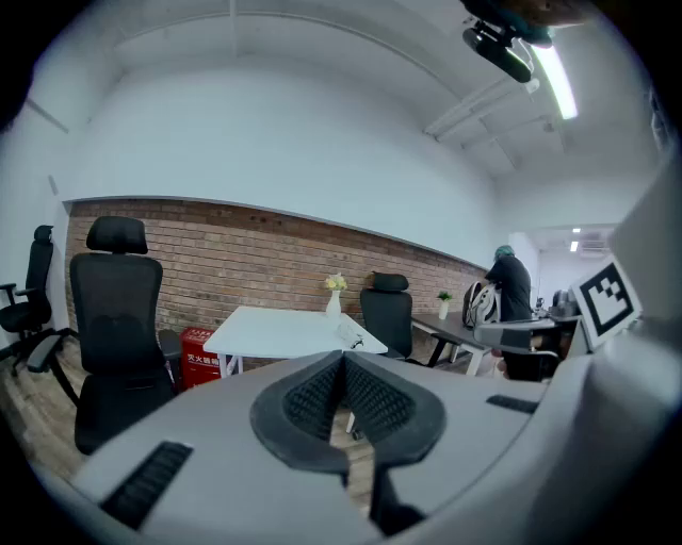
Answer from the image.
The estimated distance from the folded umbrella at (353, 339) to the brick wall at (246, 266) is 86 cm.
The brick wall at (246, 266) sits 103 cm from the camera.
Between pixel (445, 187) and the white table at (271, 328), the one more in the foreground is the white table at (271, 328).
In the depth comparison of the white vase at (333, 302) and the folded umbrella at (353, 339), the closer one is the folded umbrella.
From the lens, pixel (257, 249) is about 105 cm away.
